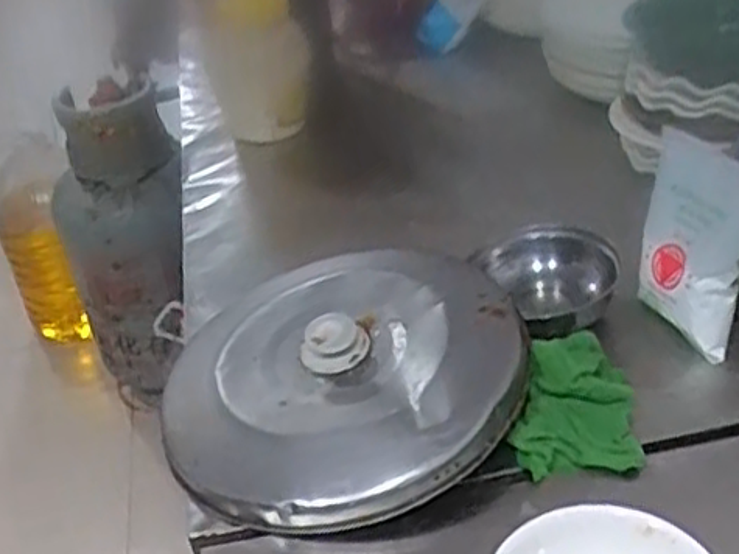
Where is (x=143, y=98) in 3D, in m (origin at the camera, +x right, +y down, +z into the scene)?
(-0.494, -0.390, 2.023)

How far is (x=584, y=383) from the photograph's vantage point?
76.4 centimetres

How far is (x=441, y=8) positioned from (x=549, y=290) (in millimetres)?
871

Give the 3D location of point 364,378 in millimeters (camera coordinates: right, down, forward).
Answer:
(-4, 87, 783)

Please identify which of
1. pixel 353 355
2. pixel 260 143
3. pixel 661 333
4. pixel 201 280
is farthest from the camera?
pixel 260 143

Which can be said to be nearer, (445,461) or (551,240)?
(445,461)

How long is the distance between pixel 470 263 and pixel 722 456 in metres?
0.330

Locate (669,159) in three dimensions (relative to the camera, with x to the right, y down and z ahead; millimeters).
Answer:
(280, -110, 851)

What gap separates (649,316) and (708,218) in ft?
0.416

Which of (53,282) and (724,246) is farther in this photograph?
(53,282)

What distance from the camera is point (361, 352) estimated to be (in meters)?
0.805

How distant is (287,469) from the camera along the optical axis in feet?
2.383

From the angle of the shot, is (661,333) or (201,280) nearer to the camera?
(661,333)

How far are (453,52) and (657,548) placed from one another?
3.936ft

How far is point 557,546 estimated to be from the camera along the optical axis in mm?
614

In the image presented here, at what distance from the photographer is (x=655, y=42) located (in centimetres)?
143.1

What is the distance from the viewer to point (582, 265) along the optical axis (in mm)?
932

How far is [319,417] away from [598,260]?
0.334 meters

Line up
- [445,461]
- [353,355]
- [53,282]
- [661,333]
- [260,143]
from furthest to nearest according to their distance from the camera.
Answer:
[53,282], [260,143], [661,333], [353,355], [445,461]

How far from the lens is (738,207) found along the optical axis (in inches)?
31.07

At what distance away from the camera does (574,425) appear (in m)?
0.755

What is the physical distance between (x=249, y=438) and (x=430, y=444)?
15.7 centimetres

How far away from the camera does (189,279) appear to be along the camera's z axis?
3.417 feet
